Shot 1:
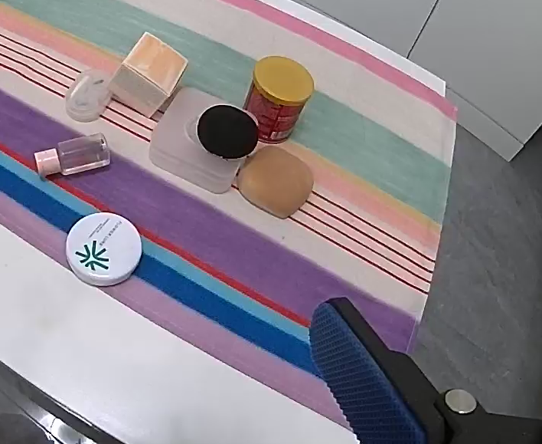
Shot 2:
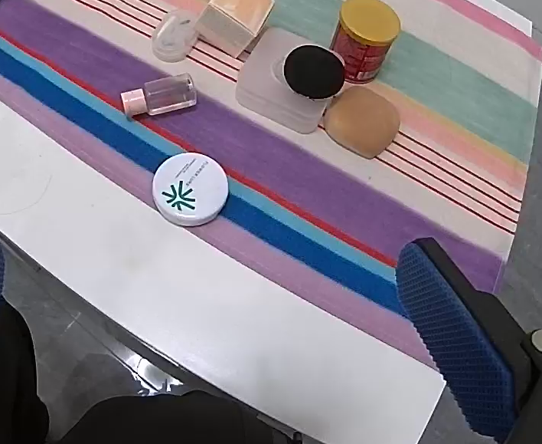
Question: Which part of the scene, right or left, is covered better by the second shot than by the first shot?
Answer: left

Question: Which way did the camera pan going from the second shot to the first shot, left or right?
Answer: right

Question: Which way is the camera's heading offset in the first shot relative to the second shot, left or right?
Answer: right

